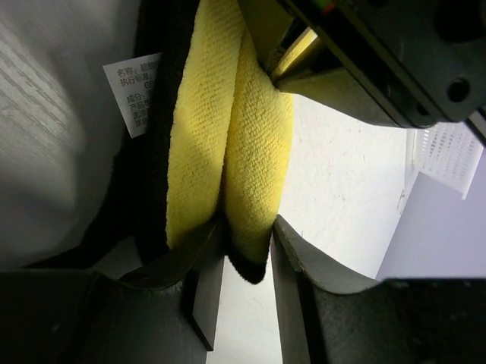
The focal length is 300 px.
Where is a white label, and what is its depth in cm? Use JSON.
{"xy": [132, 76], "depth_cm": 10.1}
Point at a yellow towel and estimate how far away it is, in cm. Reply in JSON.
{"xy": [233, 120], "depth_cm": 12.2}
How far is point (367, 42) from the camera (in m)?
0.051
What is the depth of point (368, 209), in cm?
42.3
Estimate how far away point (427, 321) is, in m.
0.031
